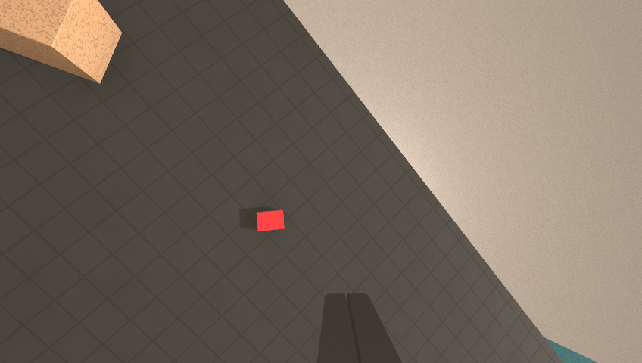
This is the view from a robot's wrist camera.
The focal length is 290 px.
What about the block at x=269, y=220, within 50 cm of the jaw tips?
yes
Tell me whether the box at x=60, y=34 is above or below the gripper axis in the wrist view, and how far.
up: 12.2 cm
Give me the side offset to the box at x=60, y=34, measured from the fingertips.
left: 22.5 cm
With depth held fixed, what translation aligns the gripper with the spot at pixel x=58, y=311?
left: 28.1 cm, down: 14.7 cm
